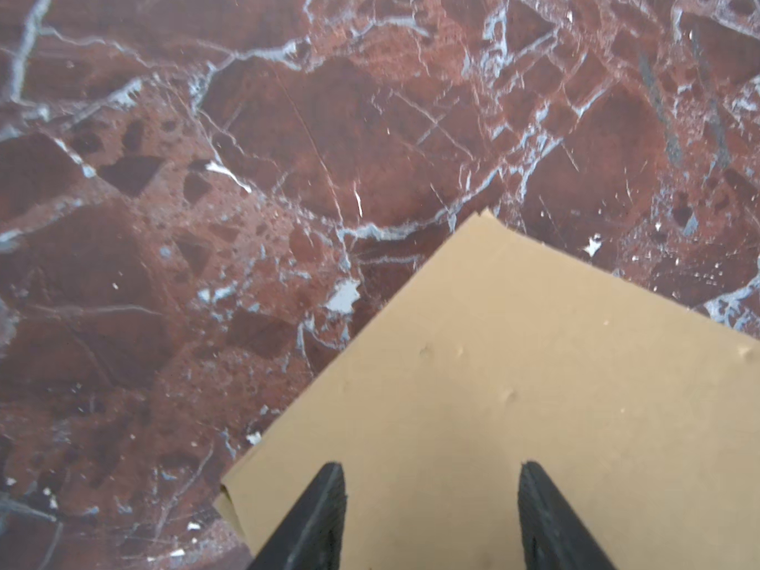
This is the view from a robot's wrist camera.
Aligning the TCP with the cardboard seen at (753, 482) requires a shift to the right.
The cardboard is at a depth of 4.7 in.
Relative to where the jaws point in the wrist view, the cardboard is 0.9 in down.
